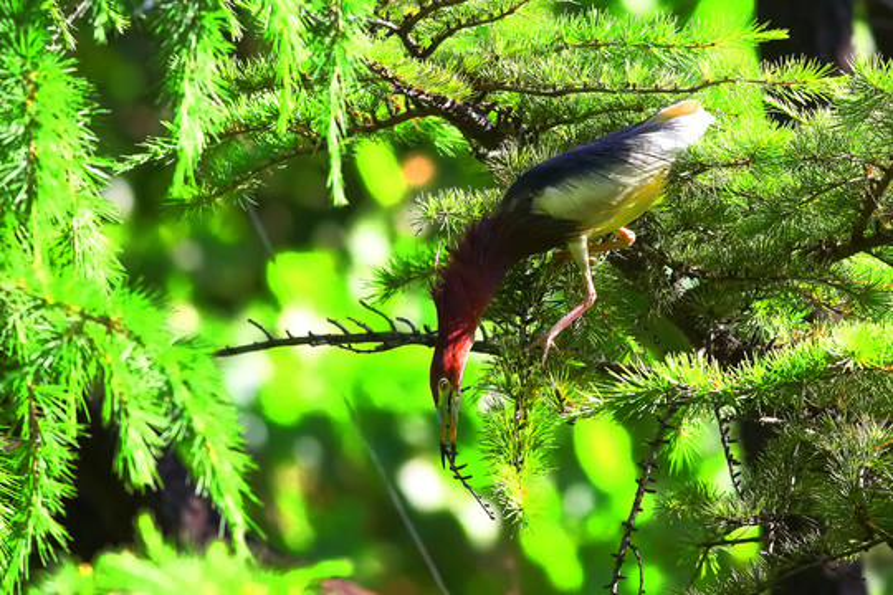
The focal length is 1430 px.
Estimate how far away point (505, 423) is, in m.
1.160
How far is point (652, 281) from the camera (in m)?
1.317
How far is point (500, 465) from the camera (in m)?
1.145
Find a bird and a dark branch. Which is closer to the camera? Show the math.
Bird: at (549, 225), depth ≈ 118.3 cm
Dark branch: at (356, 337), depth ≈ 130.9 cm
Compare the depths: 118.3 < 130.9
Closer to the camera: bird
